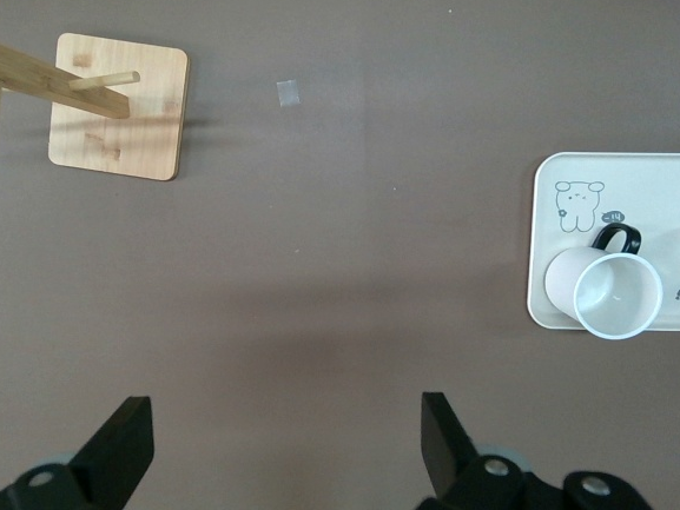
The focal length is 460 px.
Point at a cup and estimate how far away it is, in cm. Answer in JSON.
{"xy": [609, 291], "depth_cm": 57.2}
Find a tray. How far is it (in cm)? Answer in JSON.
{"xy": [640, 191], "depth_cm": 55.6}
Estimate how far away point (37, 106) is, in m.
0.568
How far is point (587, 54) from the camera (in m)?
0.540
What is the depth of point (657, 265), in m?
0.567
